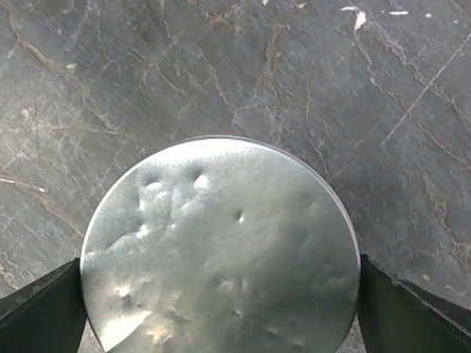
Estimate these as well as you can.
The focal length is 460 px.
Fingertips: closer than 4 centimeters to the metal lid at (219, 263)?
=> yes
